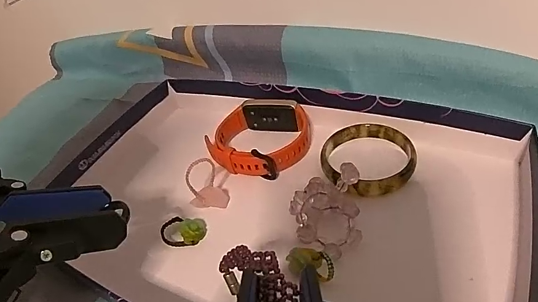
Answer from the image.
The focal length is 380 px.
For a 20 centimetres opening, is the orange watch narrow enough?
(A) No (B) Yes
(B) Yes
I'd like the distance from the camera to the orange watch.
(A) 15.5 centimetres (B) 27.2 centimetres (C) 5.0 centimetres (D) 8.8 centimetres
(B) 27.2 centimetres
